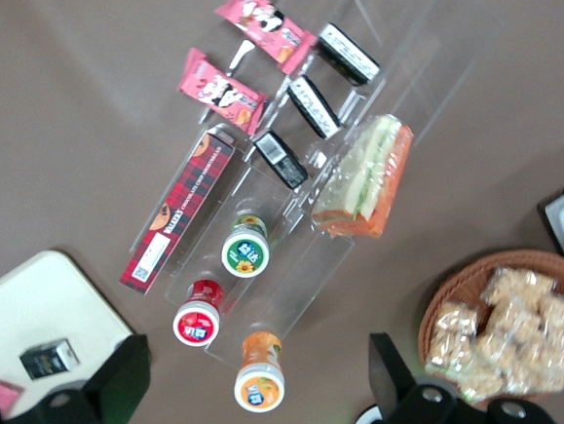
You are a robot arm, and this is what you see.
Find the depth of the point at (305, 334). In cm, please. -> 66 cm
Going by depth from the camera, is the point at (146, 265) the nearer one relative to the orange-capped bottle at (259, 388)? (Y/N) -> N
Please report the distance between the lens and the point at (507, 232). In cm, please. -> 61 cm
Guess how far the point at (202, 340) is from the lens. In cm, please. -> 46 cm
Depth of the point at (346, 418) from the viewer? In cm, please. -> 71 cm
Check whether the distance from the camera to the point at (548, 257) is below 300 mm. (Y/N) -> N
